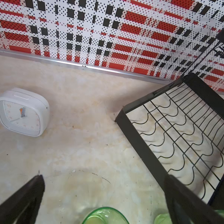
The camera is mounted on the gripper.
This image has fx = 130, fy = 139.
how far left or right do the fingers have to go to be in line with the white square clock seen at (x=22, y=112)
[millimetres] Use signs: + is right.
-158
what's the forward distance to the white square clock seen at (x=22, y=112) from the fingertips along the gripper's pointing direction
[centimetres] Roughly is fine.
16
